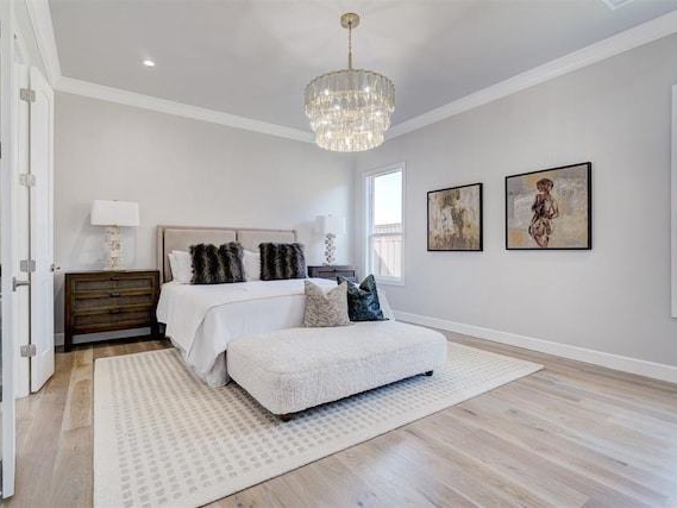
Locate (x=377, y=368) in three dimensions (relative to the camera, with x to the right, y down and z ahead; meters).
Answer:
(0.28, 0.82, 2.54)

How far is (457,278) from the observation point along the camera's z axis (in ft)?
15.1

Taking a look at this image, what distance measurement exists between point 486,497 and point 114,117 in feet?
16.5

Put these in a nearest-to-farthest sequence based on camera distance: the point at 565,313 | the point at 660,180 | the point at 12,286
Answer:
the point at 12,286
the point at 660,180
the point at 565,313

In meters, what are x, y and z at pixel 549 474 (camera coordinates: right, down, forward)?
(1.03, 1.08, 1.76)

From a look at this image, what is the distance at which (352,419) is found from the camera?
2.26m

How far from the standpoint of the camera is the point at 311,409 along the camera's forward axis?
93.6 inches

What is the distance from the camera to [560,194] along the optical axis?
11.8ft

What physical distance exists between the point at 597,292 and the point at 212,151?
4786mm

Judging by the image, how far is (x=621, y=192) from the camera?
127 inches

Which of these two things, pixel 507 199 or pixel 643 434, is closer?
pixel 643 434

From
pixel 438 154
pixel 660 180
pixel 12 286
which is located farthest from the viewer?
pixel 438 154

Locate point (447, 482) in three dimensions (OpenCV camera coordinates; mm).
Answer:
(517, 1082, 1680)

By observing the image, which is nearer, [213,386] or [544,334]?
[213,386]

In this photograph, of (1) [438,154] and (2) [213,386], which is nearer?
(2) [213,386]

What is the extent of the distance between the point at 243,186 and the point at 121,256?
1854 millimetres

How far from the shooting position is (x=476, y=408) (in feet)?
8.03

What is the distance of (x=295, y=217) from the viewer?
563cm

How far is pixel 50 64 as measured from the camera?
3.38 metres

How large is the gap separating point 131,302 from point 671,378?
5.19 meters

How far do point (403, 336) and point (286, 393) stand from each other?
3.70 feet

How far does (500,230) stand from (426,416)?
2.63 metres

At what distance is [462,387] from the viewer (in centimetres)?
279
